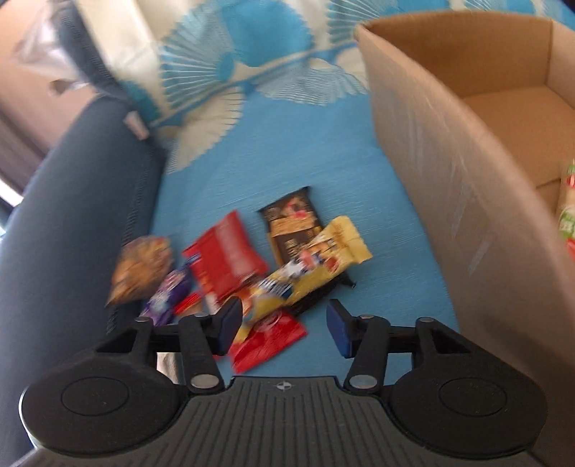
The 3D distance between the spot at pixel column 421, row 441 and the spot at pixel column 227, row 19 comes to 19 inches.
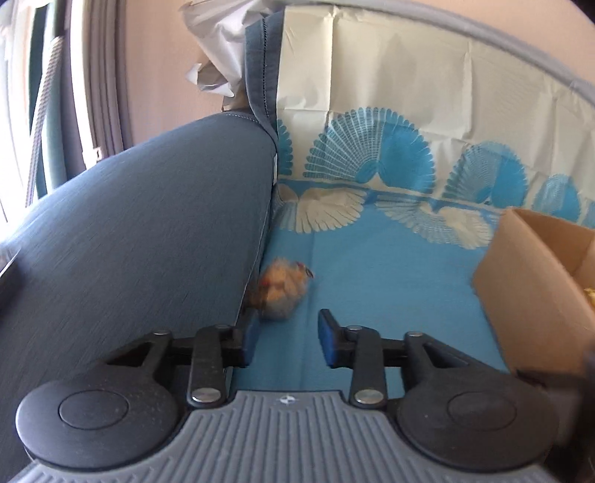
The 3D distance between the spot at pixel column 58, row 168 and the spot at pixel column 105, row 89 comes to 11 inches.
